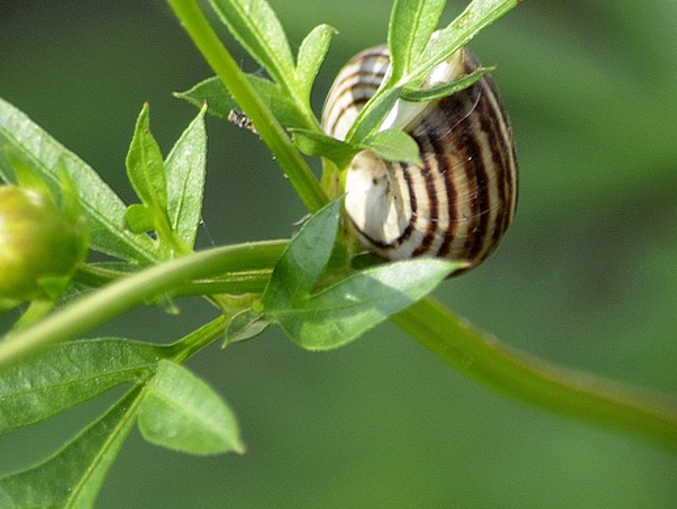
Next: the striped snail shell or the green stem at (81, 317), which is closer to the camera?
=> the green stem
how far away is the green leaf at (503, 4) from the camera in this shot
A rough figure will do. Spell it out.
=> seventeen centimetres
